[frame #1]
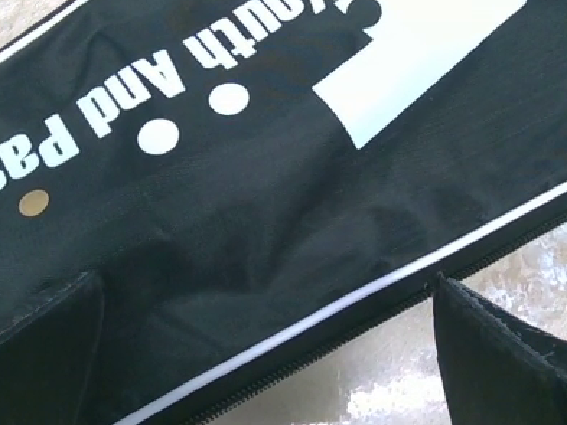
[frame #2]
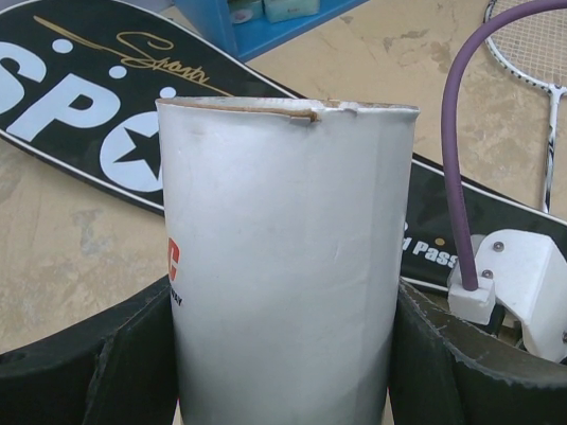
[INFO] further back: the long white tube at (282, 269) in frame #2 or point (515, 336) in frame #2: point (515, 336) in frame #2
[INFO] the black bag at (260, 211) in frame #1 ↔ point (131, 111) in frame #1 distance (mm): 47
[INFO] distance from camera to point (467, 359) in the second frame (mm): 70
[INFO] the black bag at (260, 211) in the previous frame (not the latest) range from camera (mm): 159
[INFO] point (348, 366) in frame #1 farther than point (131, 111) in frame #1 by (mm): 38
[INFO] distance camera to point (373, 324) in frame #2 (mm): 96
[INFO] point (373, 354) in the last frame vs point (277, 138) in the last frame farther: point (373, 354) in the last frame
